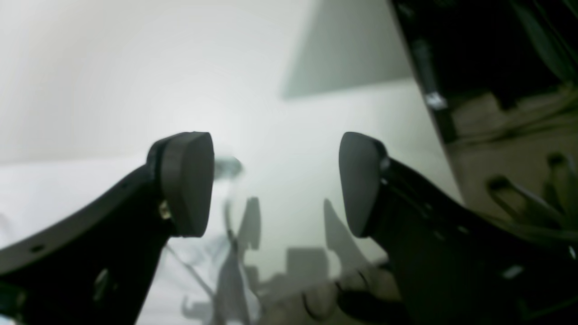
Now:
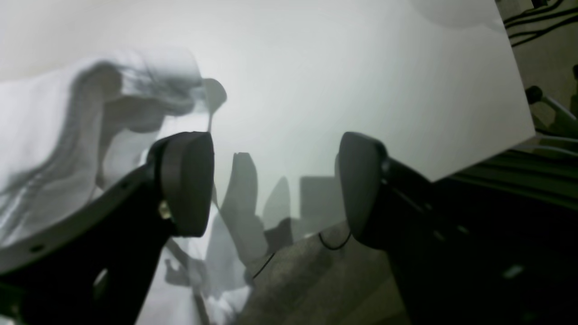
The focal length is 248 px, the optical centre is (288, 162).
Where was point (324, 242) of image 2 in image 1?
[309, 311]
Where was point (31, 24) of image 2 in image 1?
[142, 122]
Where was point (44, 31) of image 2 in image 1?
[149, 127]
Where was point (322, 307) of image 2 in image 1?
out of view
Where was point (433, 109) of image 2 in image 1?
hidden
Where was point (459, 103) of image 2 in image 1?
hidden
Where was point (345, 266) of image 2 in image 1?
out of view
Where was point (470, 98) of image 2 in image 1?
hidden
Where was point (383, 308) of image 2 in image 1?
out of view
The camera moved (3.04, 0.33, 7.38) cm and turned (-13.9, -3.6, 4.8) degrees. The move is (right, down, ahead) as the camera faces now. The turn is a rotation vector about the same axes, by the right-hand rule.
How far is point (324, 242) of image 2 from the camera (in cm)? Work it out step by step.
In image 1: (309, 311)
Lens distortion: small
Corrected for the turn = (309, 311) rotated by (13.9, 3.6, -4.8) degrees = (331, 237)
Disparity in x = 331 - 324 = 7 px, too small to triangulate
Depth by eye ≈ 93.3 cm
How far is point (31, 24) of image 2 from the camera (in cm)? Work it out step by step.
In image 1: (142, 122)
Lens distortion: too large to triangulate
Depth by eye ≈ 14.7 cm
